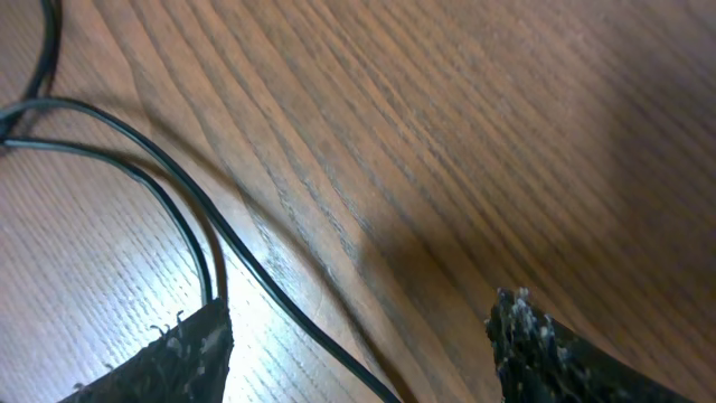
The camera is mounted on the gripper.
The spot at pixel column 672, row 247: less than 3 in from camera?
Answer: No.
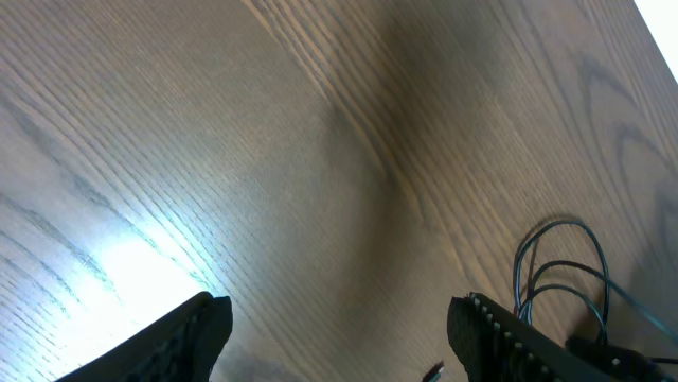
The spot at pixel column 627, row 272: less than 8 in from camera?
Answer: No.
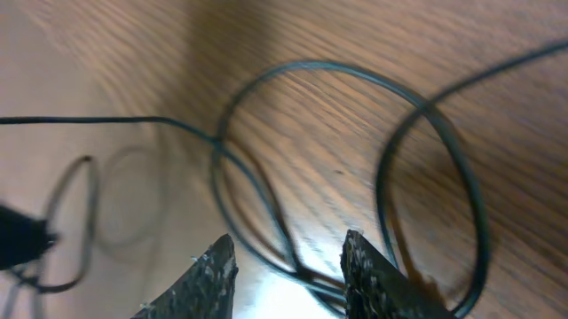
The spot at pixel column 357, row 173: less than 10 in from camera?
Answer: Yes.
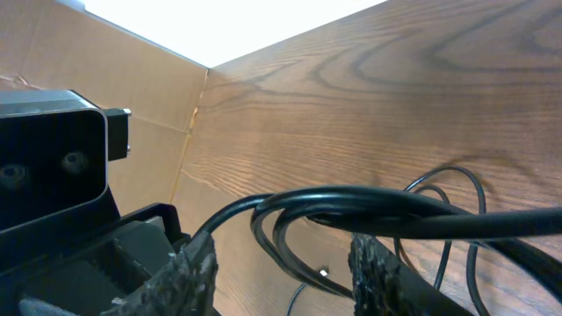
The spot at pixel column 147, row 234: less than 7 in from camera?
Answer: Yes.
